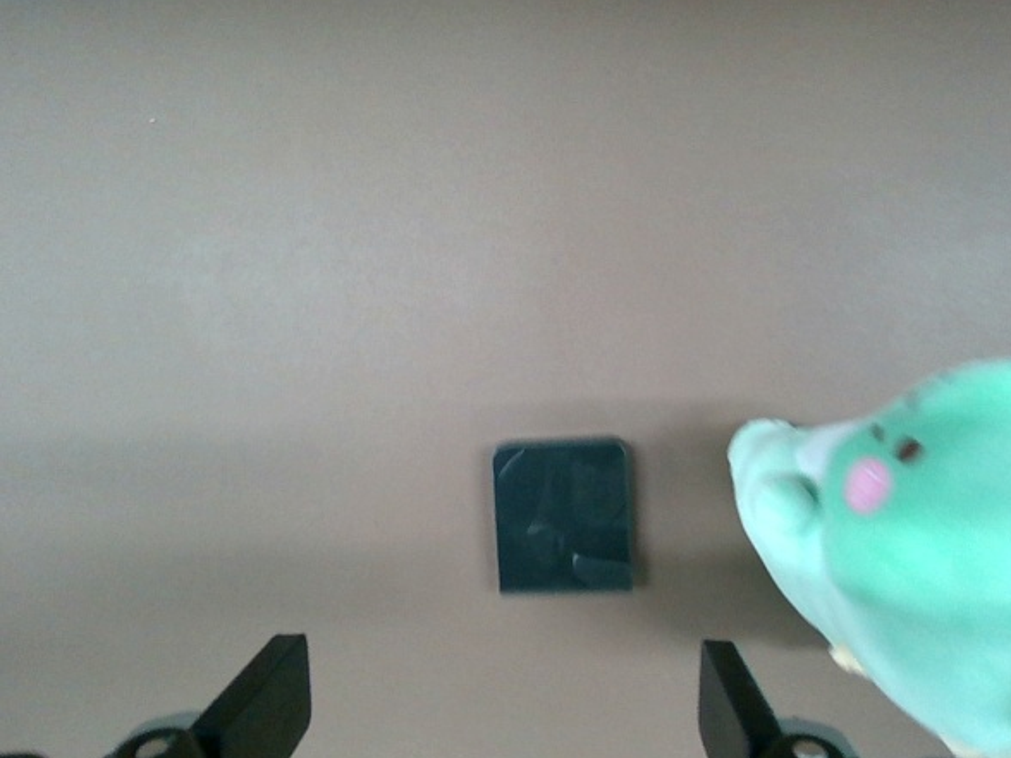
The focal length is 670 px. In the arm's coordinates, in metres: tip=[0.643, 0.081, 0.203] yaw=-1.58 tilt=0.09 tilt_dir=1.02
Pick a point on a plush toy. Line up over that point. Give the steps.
Plush toy: pixel (925, 530)
Spot straight below the gripper: (560, 497)
Gap right in the picture ≈ 0.119 m
Gap up in the picture ≈ 0.021 m, ignoring height (the point only appears below the landing spot because of the viewpoint)
Picture right, in the arm's axes = (cos(yaw), sin(yaw)) = (cos(-1.58), sin(-1.58)) = (-0.009, -1.000)
Picture up, in the arm's axes = (-sin(yaw), cos(yaw)) = (1.000, -0.009)
Move = gap right × picture right + gap up × picture up = 0.119 × (-0.009, -1.000) + 0.021 × (1.000, -0.009) = (0.020, -0.119) m
Target = tip + move = (0.643, 0.081) + (0.020, -0.119) = (0.663, -0.038) m
Distance to move = √(0.020² + (-0.119)²) = 0.121 m
Lined up before moving (within 0.02 m)? 0.121 ≥ 0.02, so no
